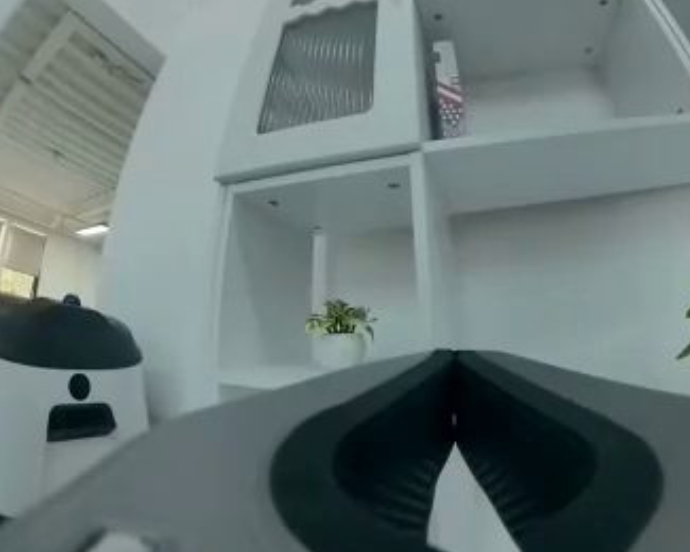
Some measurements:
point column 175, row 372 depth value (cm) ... 90.8
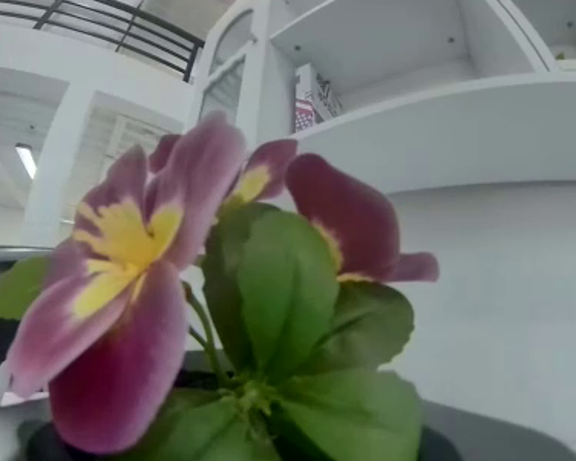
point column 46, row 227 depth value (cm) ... 104.0
